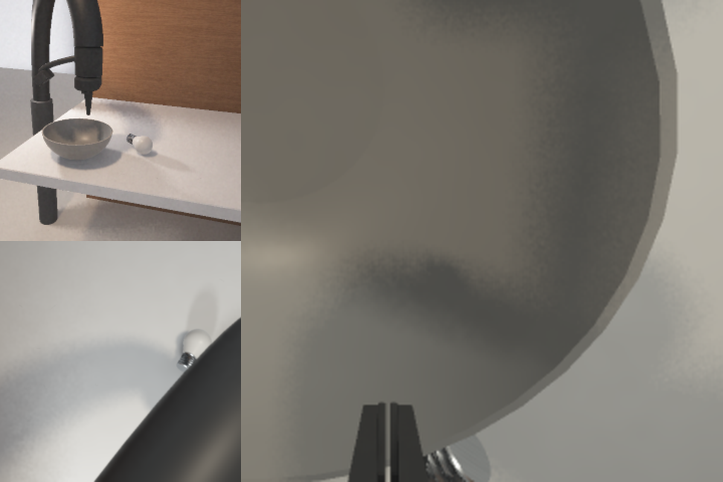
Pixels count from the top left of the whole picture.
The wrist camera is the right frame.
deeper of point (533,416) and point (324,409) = point (533,416)
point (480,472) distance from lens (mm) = 248
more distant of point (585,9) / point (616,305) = point (616,305)
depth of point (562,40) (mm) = 150
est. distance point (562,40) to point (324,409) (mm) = 115
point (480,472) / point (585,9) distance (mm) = 167
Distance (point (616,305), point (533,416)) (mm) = 134
